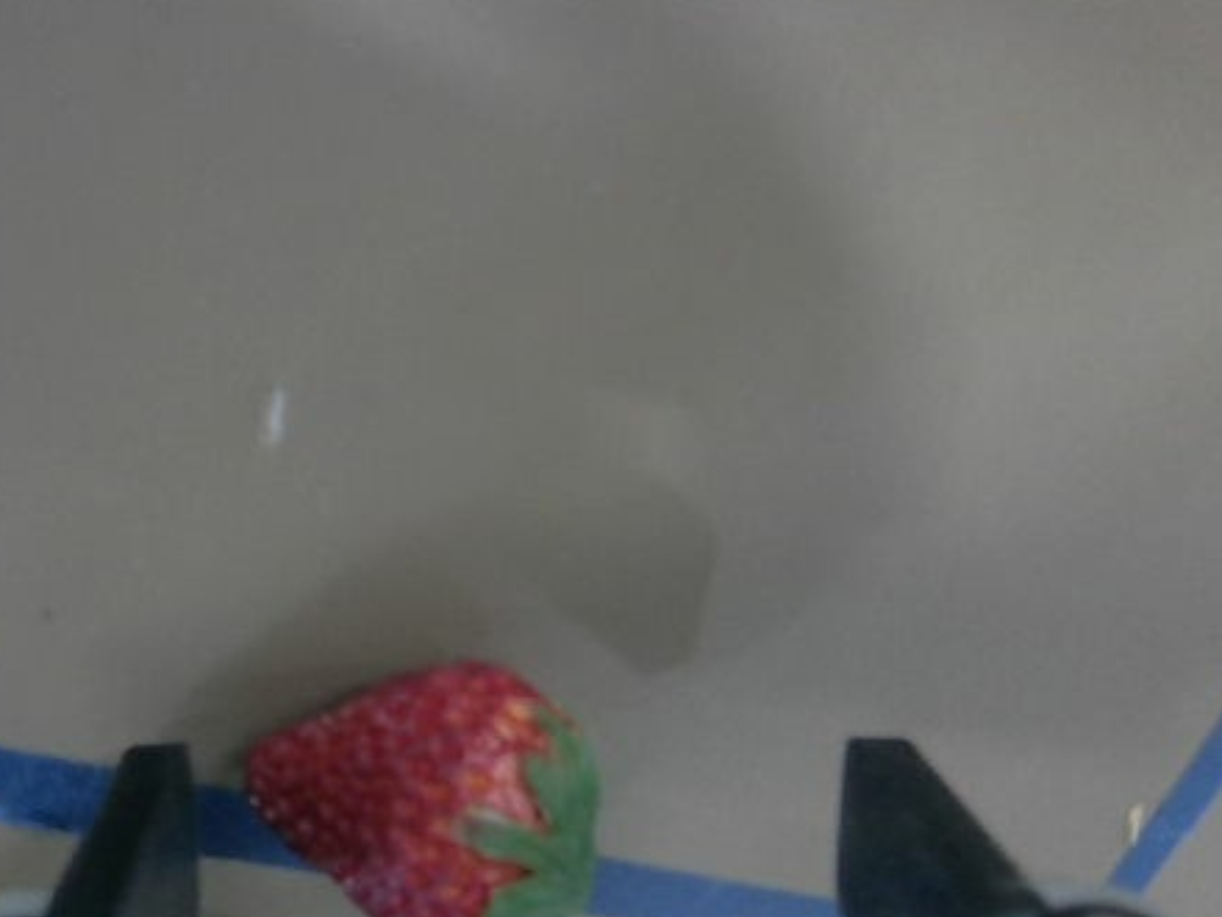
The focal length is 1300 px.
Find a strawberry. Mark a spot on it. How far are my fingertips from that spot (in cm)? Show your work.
Where the fingertips would meet: at (521, 780), depth ≈ 15.9 cm
Strawberry: at (440, 790), depth ≈ 12.9 cm
Ahead = object depth - fingertip depth = 12.9 - 15.9 = -3.0 cm
Right of the fingertips ≈ -1.0 cm
Down from the fingertips ≈ -0.6 cm
Distance = √(ahead² + right² + down²) = √((-3.0)² + (-1.0)² + (-0.6)²) = 3.2 cm
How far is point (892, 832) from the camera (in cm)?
13.4
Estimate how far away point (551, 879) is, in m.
0.130
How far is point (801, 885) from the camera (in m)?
0.186
